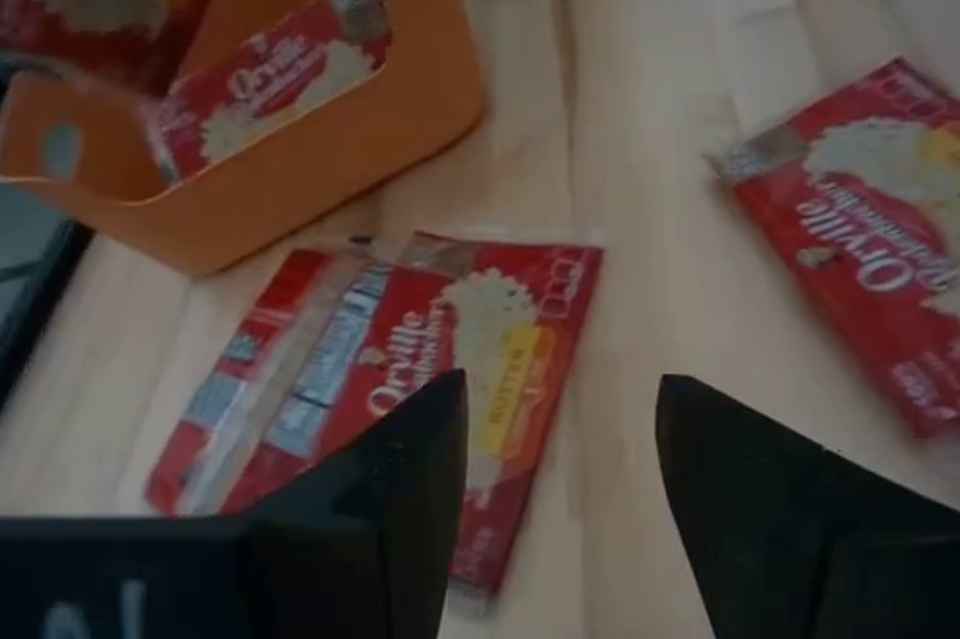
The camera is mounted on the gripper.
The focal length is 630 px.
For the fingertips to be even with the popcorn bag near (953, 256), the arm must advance 5 inches.
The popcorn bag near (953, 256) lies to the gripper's right.
